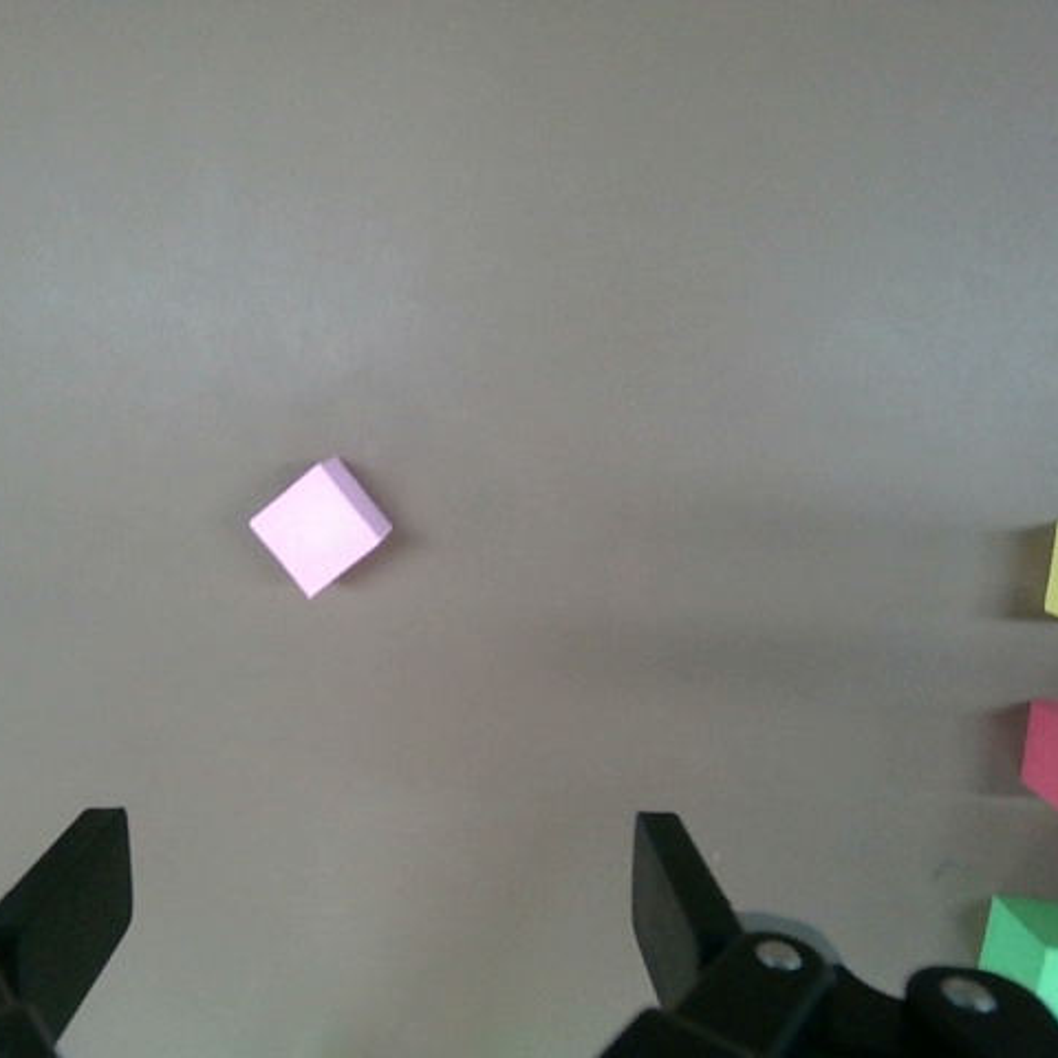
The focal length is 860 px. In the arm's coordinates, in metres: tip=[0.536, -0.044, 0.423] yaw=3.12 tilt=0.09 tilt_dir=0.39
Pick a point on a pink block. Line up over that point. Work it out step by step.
Pink block: pixel (322, 523)
Where the gripper would land: (471, 551)
Gap right in the picture ~ -0.091 m
Gap up in the picture ~ 0.027 m
Picture right, in the arm's axes = (cos(yaw), sin(yaw)) = (cos(3.12), sin(3.12)) = (-1.000, 0.022)
Picture up, in the arm's axes = (-sin(yaw), cos(yaw)) = (-0.022, -1.000)
Move = gap right * picture right + gap up * picture up = -0.091 * (-1.000, 0.022) + 0.027 * (-0.022, -1.000) = (0.090, -0.029) m
Goal = tip + move = (0.536, -0.044) + (0.090, -0.029) = (0.626, -0.073) m
Length of the move = sqrt(0.090**2 + (-0.029)**2) = 0.095 m
Lined up before moving (within 0.02 m)? 0.095 >= 0.02, so no
